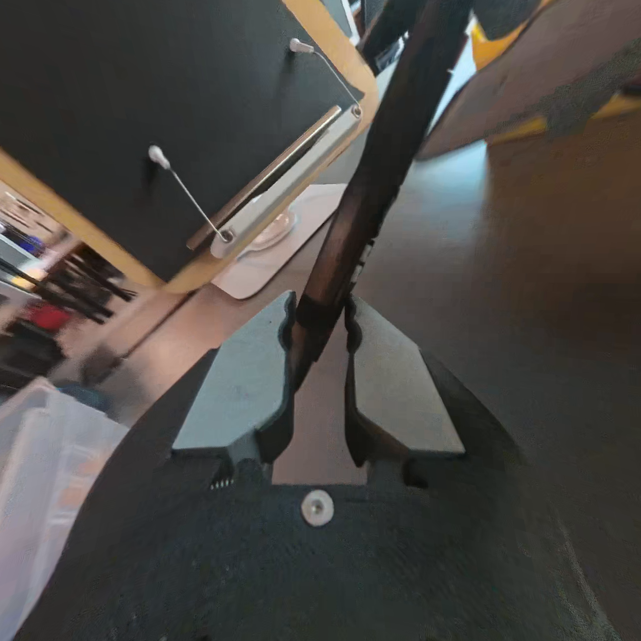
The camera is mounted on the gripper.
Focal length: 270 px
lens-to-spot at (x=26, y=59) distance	0.204 metres
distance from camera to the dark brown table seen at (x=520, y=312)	0.175 metres
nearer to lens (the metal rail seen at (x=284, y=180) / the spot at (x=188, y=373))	the spot at (x=188, y=373)
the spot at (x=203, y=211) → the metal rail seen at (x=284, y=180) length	0.078 metres
